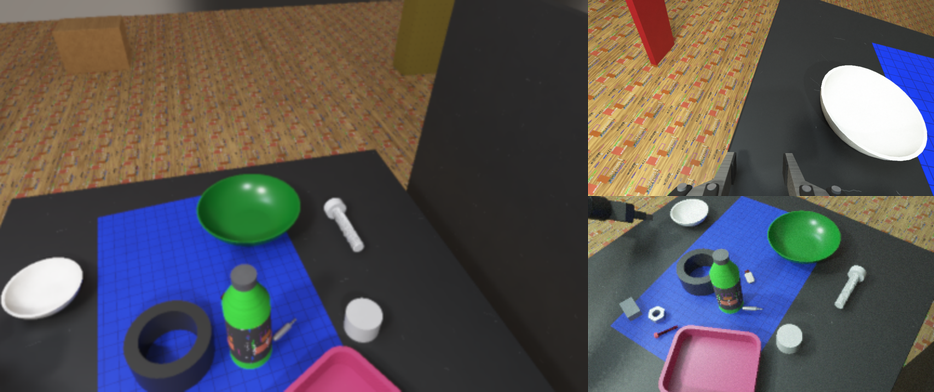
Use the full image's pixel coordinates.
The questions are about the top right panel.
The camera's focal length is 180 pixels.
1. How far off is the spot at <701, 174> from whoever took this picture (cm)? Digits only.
87.4
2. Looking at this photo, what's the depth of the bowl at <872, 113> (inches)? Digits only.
8.3
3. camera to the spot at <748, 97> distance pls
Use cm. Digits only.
19.4
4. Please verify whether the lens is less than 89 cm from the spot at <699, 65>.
No.
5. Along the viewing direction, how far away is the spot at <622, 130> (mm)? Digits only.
918
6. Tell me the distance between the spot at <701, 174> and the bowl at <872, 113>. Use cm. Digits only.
86.0
